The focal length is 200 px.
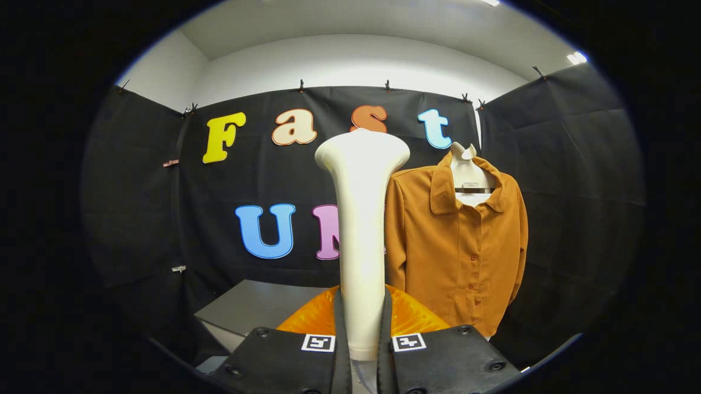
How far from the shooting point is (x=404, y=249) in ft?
1.341

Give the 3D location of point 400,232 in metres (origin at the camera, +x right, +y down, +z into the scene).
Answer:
(0.110, 0.091, 0.415)

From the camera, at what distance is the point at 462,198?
414 millimetres

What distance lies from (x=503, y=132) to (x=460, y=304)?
1.108 meters

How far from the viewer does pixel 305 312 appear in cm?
9.0

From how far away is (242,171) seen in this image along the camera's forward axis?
0.887 m

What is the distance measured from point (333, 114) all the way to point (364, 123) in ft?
0.580

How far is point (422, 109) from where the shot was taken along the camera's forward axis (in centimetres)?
101.0

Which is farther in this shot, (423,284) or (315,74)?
(315,74)

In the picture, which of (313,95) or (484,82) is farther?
(484,82)

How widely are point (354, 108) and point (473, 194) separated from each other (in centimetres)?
82.4

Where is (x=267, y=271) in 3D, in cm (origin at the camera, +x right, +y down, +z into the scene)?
(-44.1, 44.0, 88.9)

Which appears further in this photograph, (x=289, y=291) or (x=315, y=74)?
(x=315, y=74)

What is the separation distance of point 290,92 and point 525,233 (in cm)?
129.4

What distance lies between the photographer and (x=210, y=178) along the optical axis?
0.863 m

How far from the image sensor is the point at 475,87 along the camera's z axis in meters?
1.062

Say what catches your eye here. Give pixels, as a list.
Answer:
- pale hanger (471, 174)
- black cloth wall (575, 189)

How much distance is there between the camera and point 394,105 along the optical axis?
3.251ft
